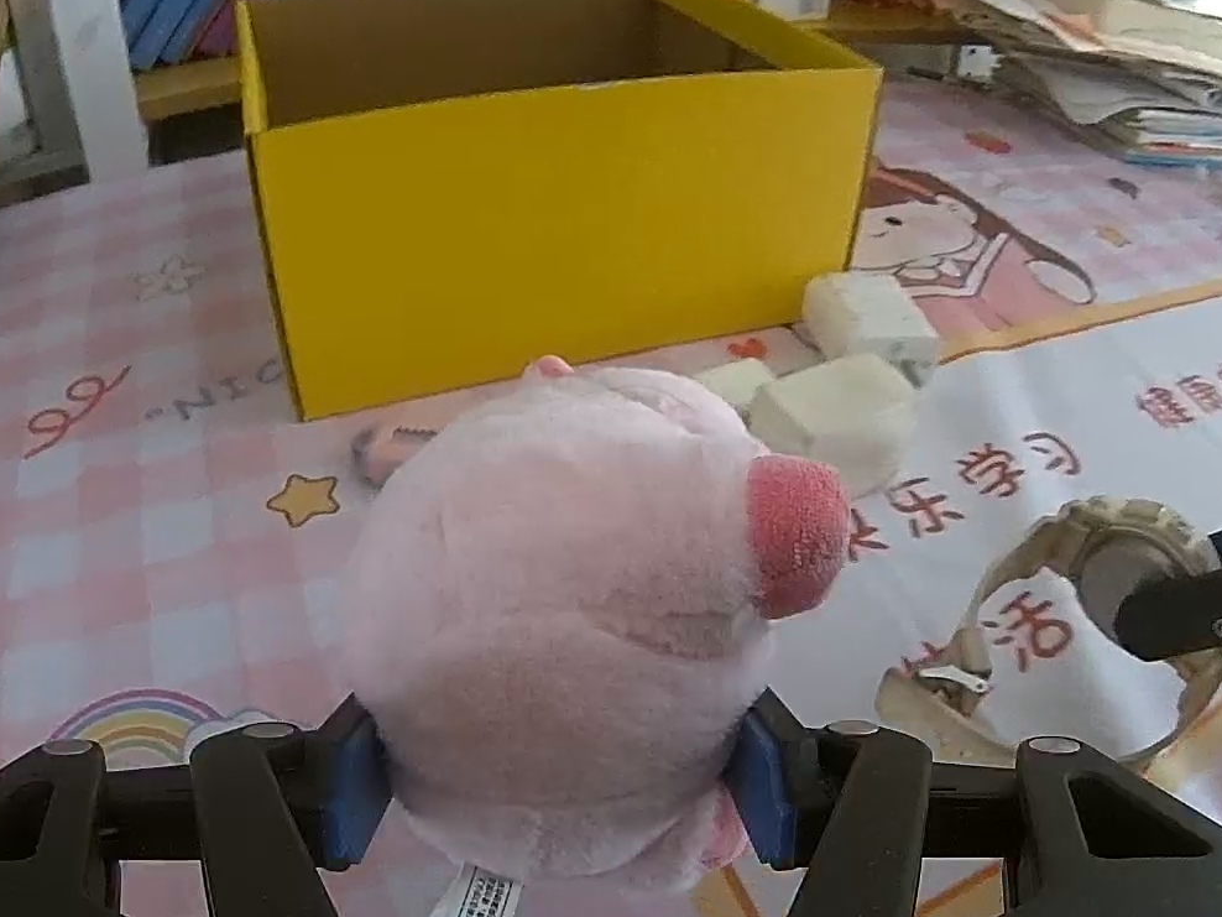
| width (the plush pig) | 57 millimeters |
| depth to the cardboard box | 322 millimeters |
| direct distance the plush pig located at (581,619)–the cardboard box located at (564,229) | 238 millimeters |
